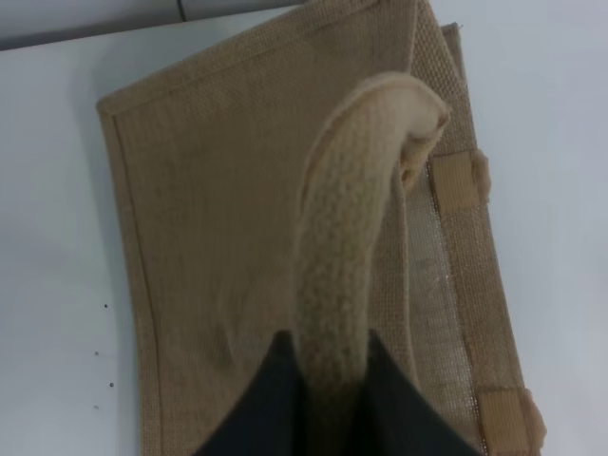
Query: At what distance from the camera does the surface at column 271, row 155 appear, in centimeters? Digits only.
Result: 41.6
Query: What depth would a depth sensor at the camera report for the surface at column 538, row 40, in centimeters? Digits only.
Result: 49.4
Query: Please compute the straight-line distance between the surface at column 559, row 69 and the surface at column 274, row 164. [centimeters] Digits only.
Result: 26.2
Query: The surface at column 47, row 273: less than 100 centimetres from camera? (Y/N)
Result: Y
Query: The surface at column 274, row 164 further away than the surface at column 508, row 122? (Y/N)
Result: N
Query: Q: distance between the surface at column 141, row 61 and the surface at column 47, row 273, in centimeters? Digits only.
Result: 19.7
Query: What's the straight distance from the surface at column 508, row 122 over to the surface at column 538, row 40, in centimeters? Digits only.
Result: 7.7
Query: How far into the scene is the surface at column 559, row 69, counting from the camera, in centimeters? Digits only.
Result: 48.9
